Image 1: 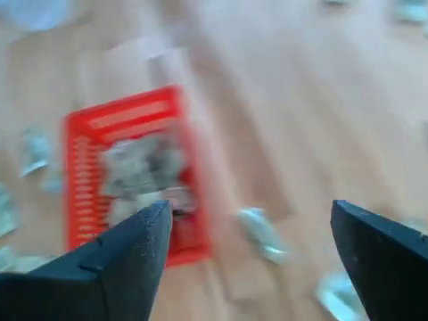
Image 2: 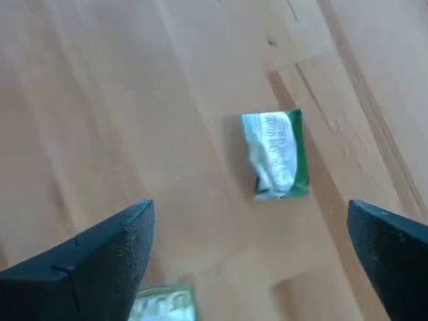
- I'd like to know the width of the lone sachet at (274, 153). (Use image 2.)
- 3.3 centimetres
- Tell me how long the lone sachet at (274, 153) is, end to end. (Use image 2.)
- 4.9 centimetres
